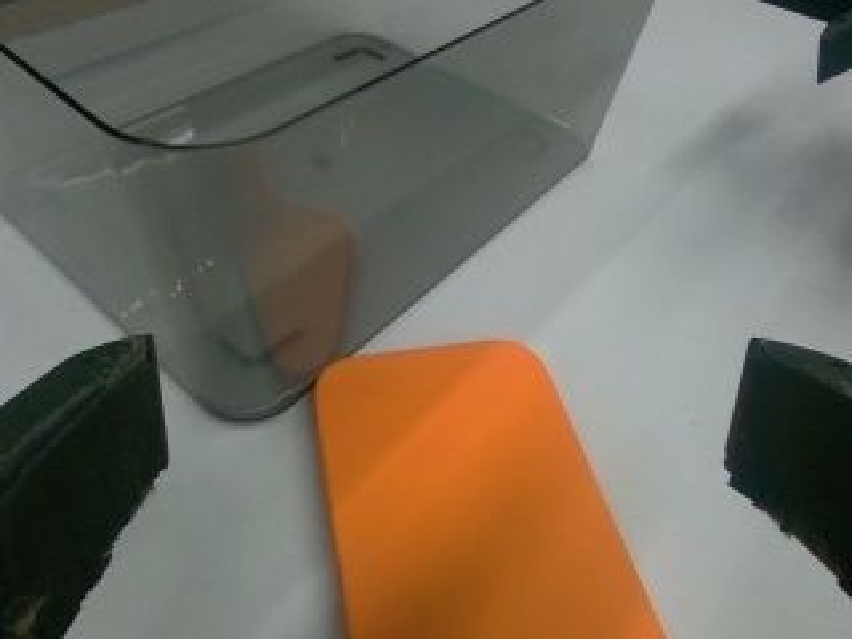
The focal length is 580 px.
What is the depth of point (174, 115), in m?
0.274
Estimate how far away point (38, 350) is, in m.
0.188
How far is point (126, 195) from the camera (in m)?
0.115
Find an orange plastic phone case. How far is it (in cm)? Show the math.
Position in the image: (483, 555)
Edges: (332, 519), (596, 486)
Span in the image = √((596 − 332)² + (519 − 486)²) = 266 px
Actual span ≈ 7.4 cm
Depth = focal length × actual span ÷ span in the image = 580 × 7.4 ÷ 266 = 16.1 cm
